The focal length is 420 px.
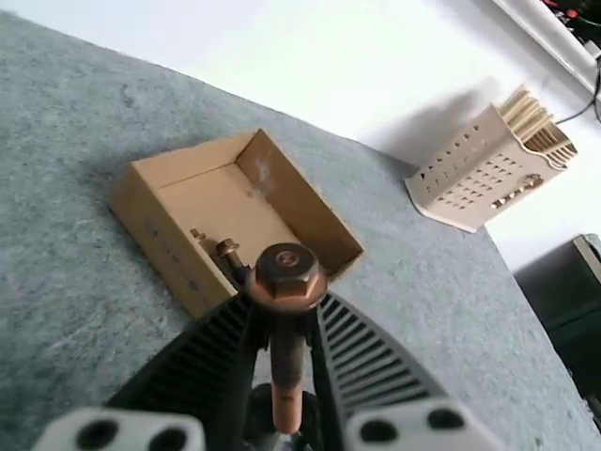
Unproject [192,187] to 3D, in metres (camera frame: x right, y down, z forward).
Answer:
(-0.096, -0.034, 0.377)

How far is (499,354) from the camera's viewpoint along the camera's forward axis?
0.512 meters

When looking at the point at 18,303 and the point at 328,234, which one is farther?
the point at 328,234

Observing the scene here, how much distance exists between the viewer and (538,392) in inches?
20.23

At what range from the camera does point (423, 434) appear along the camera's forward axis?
7.2cm

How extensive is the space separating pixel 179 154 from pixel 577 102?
2.161ft

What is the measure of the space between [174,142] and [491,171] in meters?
0.402

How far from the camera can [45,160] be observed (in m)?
0.310

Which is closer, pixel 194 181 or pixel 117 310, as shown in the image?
pixel 117 310

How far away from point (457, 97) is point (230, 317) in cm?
58.9

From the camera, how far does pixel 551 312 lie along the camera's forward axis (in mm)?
1253

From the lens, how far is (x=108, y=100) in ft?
1.250

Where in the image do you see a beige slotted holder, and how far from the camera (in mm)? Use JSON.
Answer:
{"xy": [489, 169], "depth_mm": 556}

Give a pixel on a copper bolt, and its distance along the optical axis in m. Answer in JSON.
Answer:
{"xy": [285, 310], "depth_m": 0.110}

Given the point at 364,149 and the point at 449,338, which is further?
the point at 364,149

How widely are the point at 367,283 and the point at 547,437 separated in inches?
10.54

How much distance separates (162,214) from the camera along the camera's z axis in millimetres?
283

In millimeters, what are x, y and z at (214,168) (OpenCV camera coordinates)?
(-83, -54, 406)

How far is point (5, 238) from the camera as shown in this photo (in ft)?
0.857
